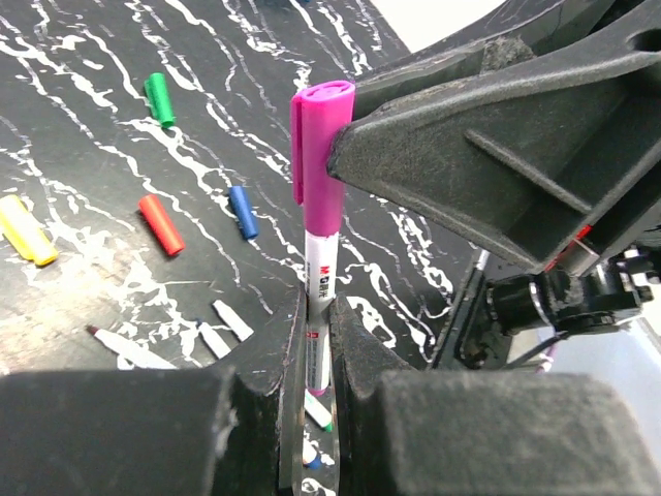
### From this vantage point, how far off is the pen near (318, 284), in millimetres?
131

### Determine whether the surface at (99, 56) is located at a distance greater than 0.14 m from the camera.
yes

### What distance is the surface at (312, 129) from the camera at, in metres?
0.094

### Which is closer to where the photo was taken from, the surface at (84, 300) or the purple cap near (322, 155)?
purple cap near (322, 155)

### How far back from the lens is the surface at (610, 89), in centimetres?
10.9

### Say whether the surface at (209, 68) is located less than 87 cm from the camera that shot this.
yes

